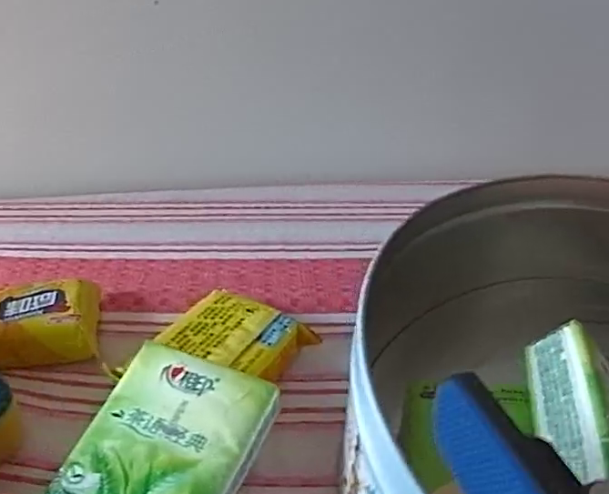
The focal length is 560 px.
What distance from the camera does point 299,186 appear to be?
410 mm

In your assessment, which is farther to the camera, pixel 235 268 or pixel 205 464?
pixel 235 268

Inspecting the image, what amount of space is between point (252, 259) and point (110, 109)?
0.517ft

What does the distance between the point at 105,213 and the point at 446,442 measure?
0.314 m

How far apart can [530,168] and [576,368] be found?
0.305 m

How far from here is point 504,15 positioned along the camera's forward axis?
1.215ft

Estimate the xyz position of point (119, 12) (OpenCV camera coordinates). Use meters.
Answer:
(-0.121, -0.159, 0.337)

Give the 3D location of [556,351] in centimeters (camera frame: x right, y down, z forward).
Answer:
(9.2, 3.8, 18.4)

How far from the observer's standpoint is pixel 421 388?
22.3 cm

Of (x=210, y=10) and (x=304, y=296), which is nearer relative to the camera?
(x=304, y=296)

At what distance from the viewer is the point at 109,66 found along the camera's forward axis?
35.5 cm

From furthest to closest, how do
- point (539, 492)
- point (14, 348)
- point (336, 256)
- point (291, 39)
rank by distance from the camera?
point (291, 39) > point (336, 256) > point (14, 348) > point (539, 492)

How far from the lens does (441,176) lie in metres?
0.432

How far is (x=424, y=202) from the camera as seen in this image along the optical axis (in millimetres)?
396

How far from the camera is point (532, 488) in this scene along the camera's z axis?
78 millimetres

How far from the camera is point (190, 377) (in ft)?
0.589

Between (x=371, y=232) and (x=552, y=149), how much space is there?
199 mm

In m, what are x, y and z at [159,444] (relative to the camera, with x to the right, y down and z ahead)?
(-0.043, 0.062, 0.162)

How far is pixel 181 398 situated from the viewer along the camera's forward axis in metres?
0.173

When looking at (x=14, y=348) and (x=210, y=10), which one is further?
(x=210, y=10)

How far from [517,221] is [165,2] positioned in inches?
10.21

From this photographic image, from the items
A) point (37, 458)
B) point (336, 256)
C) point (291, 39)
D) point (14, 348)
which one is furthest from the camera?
point (291, 39)

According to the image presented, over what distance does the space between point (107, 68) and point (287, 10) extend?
5.17 inches
